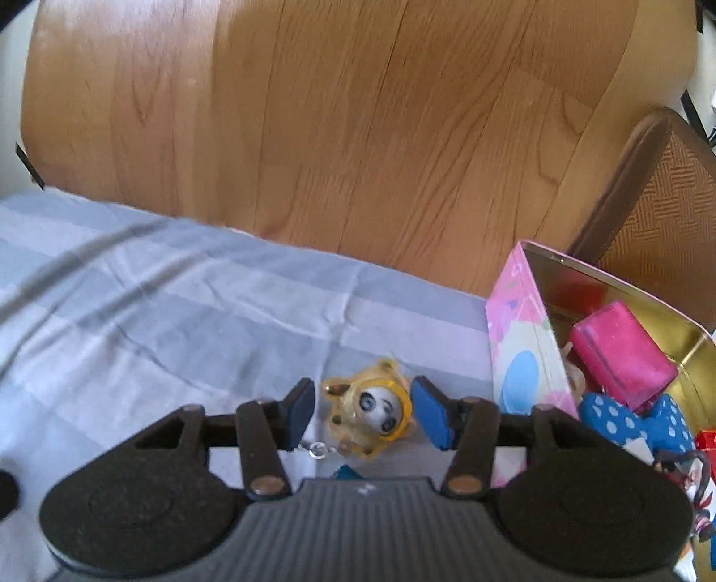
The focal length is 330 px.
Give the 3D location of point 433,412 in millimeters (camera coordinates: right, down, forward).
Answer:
(22, 34, 105)

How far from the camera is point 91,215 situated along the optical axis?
9.89 inches

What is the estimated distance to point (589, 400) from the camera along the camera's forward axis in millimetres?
198

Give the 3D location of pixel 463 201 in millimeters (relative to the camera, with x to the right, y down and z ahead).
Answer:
(83, -91, 266)

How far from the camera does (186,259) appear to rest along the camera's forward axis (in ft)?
0.777

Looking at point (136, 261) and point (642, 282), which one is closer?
point (136, 261)

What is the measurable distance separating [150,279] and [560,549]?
0.262 meters

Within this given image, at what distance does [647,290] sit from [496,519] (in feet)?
1.196

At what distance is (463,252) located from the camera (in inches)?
11.62

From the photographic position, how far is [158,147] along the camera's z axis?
24.1 cm

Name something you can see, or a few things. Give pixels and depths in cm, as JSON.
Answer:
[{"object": "pink tin", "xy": [522, 349], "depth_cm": 17.7}, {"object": "yellow figurine", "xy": [374, 405], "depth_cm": 13.9}]

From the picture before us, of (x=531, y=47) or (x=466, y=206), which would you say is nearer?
(x=531, y=47)

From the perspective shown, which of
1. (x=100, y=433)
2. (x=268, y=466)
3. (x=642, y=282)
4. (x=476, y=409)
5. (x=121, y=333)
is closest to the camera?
(x=268, y=466)

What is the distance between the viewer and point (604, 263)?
0.265 m

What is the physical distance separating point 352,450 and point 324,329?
0.087 metres

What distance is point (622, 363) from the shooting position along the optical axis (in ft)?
0.695

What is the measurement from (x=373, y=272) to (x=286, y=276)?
77mm

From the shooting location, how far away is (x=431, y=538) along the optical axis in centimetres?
4.3
